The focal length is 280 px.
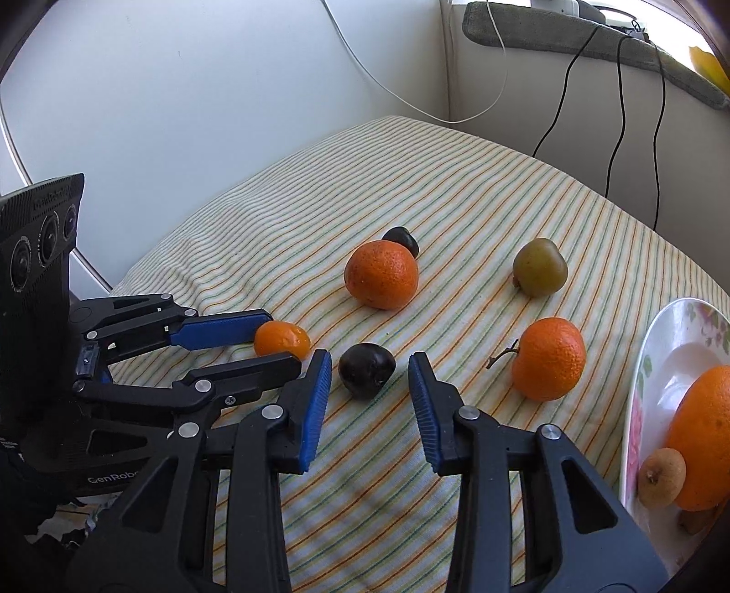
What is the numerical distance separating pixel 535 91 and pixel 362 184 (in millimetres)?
307

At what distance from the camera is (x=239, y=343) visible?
14.3cm

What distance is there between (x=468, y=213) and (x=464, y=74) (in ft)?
1.149

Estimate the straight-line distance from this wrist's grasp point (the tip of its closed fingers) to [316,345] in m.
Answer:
0.030

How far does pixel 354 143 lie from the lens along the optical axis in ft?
0.966

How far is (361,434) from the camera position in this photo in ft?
0.355

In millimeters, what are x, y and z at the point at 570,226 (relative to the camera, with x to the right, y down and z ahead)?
(153, -46, 167)

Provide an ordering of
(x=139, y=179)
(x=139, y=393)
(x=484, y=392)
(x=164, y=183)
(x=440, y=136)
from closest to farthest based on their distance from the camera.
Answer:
(x=139, y=393) < (x=484, y=392) < (x=139, y=179) < (x=164, y=183) < (x=440, y=136)

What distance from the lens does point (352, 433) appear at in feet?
0.358

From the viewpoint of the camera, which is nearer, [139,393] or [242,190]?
[139,393]

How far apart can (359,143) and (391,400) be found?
281 millimetres

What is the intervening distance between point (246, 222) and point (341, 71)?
0.785ft

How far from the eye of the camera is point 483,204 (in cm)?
19.4

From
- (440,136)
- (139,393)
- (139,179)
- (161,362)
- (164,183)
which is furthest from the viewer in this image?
(440,136)

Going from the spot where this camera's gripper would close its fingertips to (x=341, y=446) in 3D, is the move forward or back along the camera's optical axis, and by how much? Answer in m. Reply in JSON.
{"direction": "back", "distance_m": 0.024}

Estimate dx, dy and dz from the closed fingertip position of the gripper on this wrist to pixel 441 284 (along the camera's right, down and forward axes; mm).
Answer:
(41, -38, 25)

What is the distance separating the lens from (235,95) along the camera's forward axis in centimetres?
22.4

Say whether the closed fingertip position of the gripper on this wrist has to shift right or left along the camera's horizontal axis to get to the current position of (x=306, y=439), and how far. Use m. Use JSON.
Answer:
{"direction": "left", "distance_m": 0.018}

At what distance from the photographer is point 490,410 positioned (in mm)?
107

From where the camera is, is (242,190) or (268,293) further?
(242,190)

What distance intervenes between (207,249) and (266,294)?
0.303ft

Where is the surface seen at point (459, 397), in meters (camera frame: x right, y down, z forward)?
(0.030, 0.036, 0.085)

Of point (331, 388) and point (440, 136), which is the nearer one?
point (331, 388)

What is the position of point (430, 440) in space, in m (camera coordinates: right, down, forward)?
(0.019, 0.045, 0.072)

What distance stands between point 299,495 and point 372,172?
0.249m

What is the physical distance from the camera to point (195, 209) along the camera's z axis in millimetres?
271

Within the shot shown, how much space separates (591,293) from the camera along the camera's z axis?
5.18 inches
